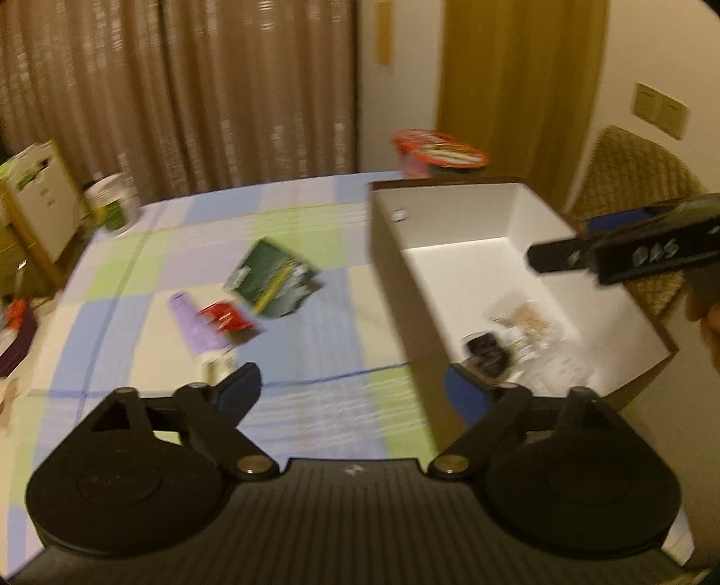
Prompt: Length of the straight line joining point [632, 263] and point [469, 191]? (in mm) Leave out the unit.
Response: 378

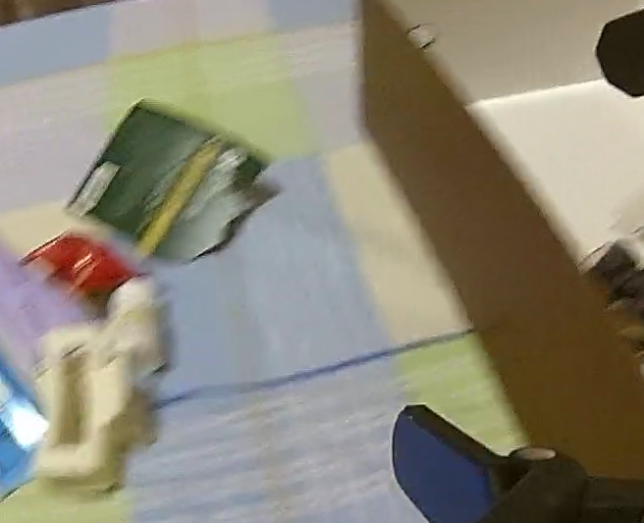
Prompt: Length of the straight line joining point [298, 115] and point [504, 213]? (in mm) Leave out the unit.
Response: 252

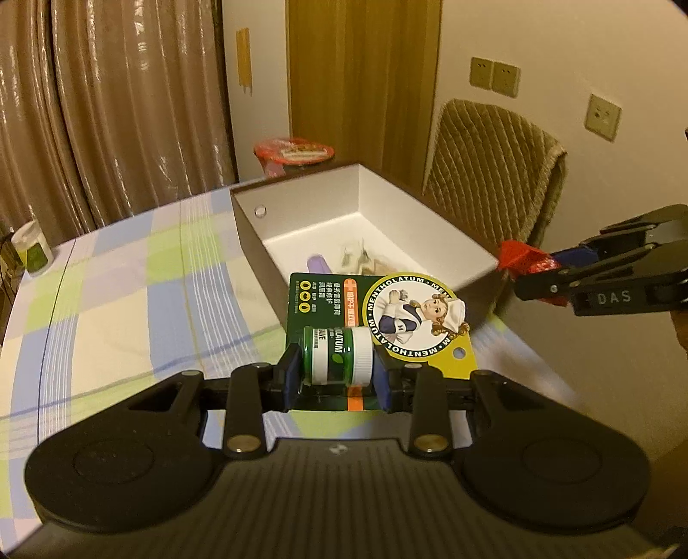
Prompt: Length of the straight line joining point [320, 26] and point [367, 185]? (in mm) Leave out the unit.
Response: 472

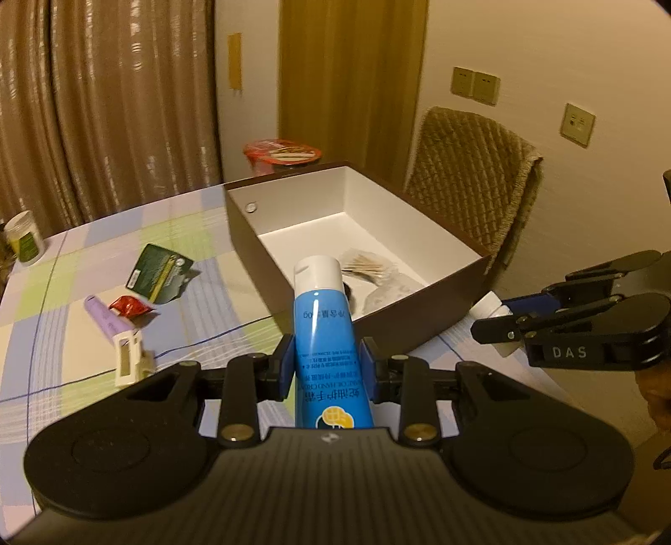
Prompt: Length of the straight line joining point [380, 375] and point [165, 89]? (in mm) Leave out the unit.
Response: 1614

